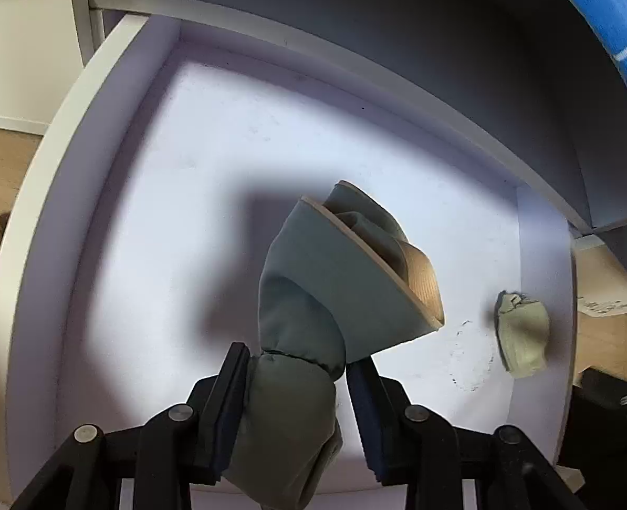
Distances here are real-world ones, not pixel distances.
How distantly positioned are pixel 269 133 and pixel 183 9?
0.381 feet

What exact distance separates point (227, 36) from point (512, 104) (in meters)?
0.258

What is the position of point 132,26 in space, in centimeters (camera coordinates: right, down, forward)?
(-10.2, -13.4, 13.1)

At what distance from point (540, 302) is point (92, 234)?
41.6 cm

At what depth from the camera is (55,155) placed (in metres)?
0.105

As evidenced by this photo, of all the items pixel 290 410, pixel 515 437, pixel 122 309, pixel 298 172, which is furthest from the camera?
pixel 298 172

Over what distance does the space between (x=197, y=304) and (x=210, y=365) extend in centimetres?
3.9

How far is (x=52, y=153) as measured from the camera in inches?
4.11

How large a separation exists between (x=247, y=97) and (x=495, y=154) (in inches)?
8.00

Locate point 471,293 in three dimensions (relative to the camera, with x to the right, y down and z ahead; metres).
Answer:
(0.156, 0.037, 0.289)

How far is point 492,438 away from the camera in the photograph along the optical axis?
66 mm

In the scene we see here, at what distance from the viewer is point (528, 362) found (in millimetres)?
276

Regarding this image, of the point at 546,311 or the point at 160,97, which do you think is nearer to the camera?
the point at 160,97

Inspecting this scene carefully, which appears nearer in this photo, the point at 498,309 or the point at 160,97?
the point at 160,97

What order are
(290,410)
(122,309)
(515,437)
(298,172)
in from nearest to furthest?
1. (515,437)
2. (290,410)
3. (122,309)
4. (298,172)

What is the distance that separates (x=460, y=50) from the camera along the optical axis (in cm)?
21.8

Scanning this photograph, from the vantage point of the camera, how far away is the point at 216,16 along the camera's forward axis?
0.143 metres

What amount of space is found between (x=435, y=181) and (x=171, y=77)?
0.253 m

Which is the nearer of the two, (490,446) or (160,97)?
(490,446)

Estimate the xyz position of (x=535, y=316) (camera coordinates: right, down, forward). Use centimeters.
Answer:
(23.9, 6.3, 28.2)

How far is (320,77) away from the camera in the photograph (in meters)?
0.258

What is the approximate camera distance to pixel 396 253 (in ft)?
0.333

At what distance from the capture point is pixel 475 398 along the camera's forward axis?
0.271 m
